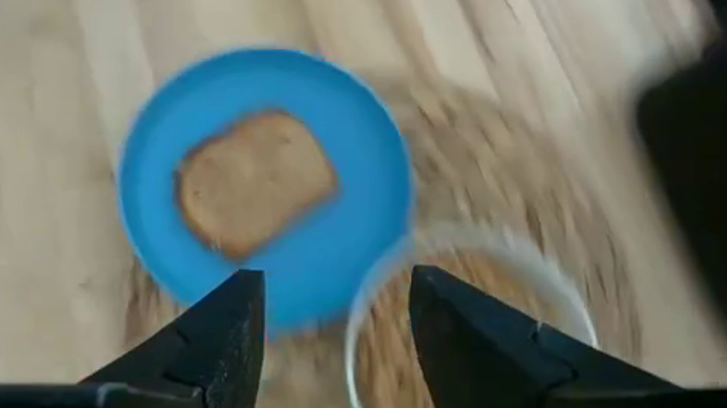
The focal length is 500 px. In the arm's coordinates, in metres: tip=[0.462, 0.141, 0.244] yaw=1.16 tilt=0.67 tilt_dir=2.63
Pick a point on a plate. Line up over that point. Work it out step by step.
Plate: pixel (331, 253)
Where the gripper would land: (291, 329)
Offset right in the picture ≈ 0.028 m
Offset up in the picture ≈ 0.050 m
Picture right, in the arm's axes = (cos(yaw), sin(yaw)) = (cos(1.16), sin(1.16)) = (0.399, 0.917)
Picture up, in the arm's axes = (-sin(yaw), cos(yaw)) = (-0.917, 0.399)
Move = offset right * picture right + offset up * picture up = 0.028 * (0.399, 0.917) + 0.050 * (-0.917, 0.399) = (-0.035, 0.046) m
New position = tip + move = (0.462, 0.141) + (-0.035, 0.046) = (0.427, 0.187) m
Distance to move = sqrt((-0.035)^2 + 0.046^2) = 0.058 m
Lined up before the move (within 0.02 m)? 0.058 >= 0.02, so no
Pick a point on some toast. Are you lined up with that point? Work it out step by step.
Toast: pixel (254, 183)
Where the gripper would land: (291, 329)
Offset right in the picture ≈ -0.025 m
Offset up in the picture ≈ 0.096 m
Picture right, in the arm's axes = (cos(yaw), sin(yaw)) = (cos(1.16), sin(1.16)) = (0.399, 0.917)
Picture up, in the arm's axes = (-sin(yaw), cos(yaw)) = (-0.917, 0.399)
Move = offset right * picture right + offset up * picture up = -0.025 * (0.399, 0.917) + 0.096 * (-0.917, 0.399) = (-0.098, 0.015) m
New position = tip + move = (0.462, 0.141) + (-0.098, 0.015) = (0.364, 0.156) m
Distance to move = sqrt((-0.098)^2 + 0.015^2) = 0.099 m
Lined up (within 0.02 m)? 0.099 >= 0.02, so no
